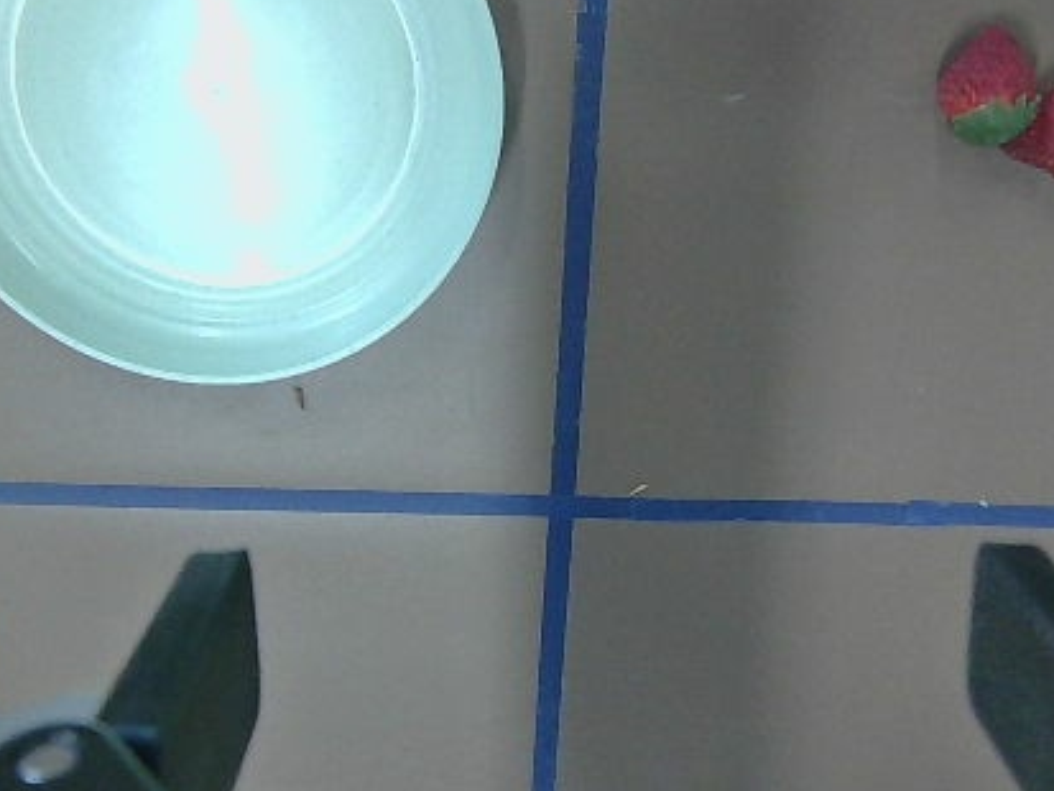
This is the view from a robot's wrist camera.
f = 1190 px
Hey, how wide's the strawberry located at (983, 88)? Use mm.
About 32 mm across.
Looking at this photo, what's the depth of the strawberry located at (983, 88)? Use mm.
About 389 mm from the camera.
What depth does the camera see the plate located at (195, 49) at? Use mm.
Roughly 398 mm from the viewpoint.
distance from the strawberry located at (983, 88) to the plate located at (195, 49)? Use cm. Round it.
Best guess: 26 cm.
